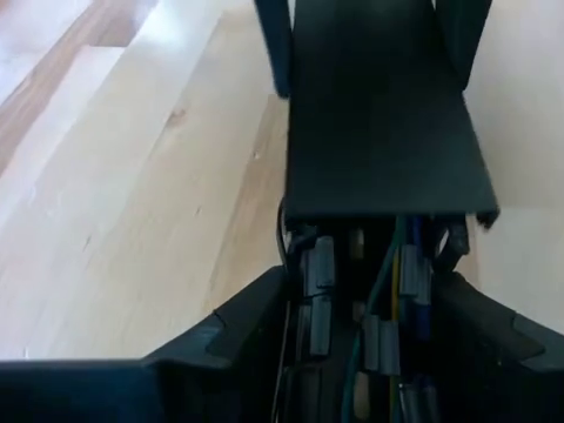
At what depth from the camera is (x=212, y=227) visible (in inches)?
5.75

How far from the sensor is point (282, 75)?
0.114m

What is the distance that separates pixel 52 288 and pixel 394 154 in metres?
0.126

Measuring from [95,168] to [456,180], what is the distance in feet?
0.481

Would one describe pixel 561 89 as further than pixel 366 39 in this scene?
Yes

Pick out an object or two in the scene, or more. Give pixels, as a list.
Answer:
- cables [395,282]

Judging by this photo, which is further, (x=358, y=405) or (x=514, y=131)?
(x=514, y=131)

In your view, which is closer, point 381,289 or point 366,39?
point 381,289

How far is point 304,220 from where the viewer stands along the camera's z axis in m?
0.084

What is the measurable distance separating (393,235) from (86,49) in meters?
0.207

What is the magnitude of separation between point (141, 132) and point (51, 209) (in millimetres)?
49

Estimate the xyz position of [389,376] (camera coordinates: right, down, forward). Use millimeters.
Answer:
(22, 34, 76)

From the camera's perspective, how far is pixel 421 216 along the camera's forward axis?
8.3cm

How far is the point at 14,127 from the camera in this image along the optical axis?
0.620 feet

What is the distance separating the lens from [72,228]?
15.4cm

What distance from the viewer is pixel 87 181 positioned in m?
0.166

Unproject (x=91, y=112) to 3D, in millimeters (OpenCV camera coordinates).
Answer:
(-90, -47, 189)

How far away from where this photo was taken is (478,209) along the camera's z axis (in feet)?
0.261
